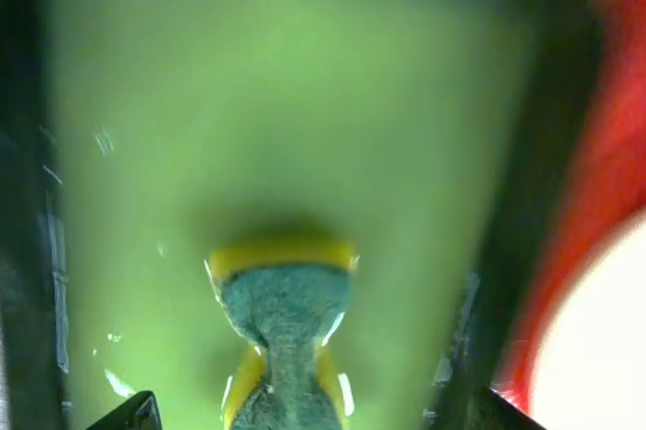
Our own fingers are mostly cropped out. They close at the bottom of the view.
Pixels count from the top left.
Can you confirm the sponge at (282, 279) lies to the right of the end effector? no
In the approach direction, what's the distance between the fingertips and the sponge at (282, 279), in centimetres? around 6.5 cm
